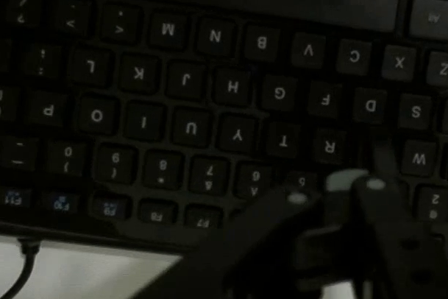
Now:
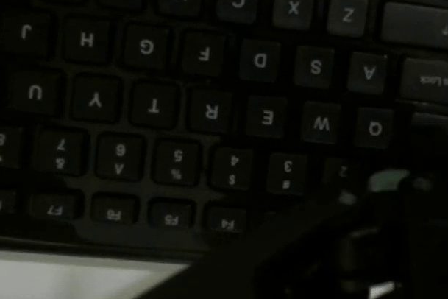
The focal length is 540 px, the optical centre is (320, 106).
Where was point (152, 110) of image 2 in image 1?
[282, 144]
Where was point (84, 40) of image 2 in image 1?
[231, 87]
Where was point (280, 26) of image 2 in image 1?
[388, 78]
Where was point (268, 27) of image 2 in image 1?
[377, 78]
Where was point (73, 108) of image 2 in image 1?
[220, 141]
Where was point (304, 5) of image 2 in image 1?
[408, 60]
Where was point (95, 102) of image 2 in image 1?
[237, 137]
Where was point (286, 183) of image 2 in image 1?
hidden
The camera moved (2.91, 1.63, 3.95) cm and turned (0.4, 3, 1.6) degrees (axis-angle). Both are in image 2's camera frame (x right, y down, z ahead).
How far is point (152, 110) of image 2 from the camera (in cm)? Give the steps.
In image 1: (282, 144)
Lens distortion: small
Corrected for the turn = (282, 144) rotated by (-0.4, -3, -1.6) degrees = (255, 149)
Disparity in x = 255 - 152 = 103 px
Pixels from centre = 255 - 320 = -65 px
Depth = (focal length * move right - pixels from centre * move ahead) / disparity = (540 * 2.91 - (-65) * 3.95) / 103 = (1571.4 - (-256.75)) / 103 = 1828.15 / 103 = 17.7 cm
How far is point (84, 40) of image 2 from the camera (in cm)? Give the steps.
In image 1: (231, 87)
Lens distortion: small
Corrected for the turn = (231, 87) rotated by (-0.4, -3, -1.6) degrees = (201, 94)
Disparity in x = 201 - 84 = 117 px
Pixels from centre = 201 - 320 = -119 px
Depth = (focal length * move right - pixels from centre * move ahead) / disparity = (540 * 2.91 - (-119) * 3.95) / 117 = (1571.4 - (-470.05)) / 117 = 2041.45 / 117 = 17.4 cm
